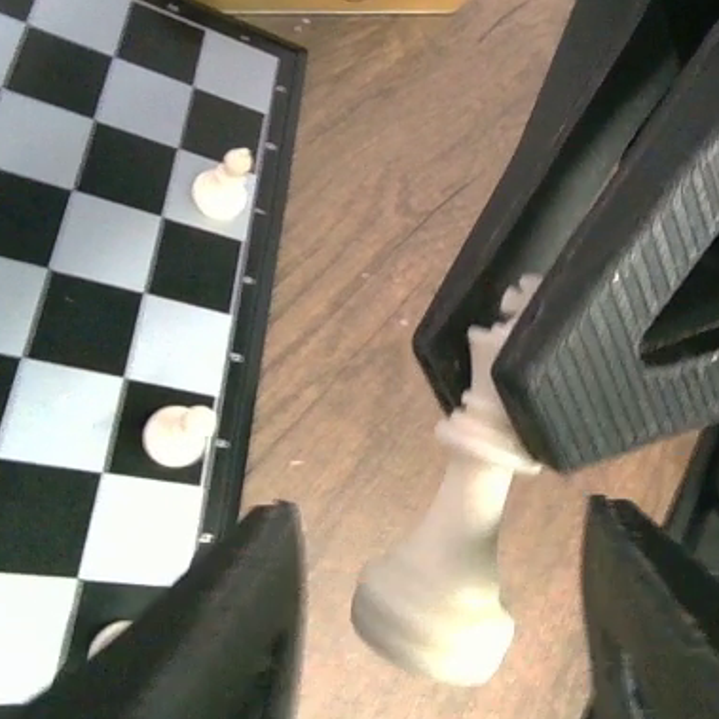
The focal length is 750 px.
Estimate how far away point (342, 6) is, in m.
0.385
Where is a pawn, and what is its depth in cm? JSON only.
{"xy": [179, 431], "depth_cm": 24.2}
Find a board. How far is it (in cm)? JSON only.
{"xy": [33, 289], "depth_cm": 24.4}
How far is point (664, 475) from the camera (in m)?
0.392
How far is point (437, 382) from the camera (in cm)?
9.3
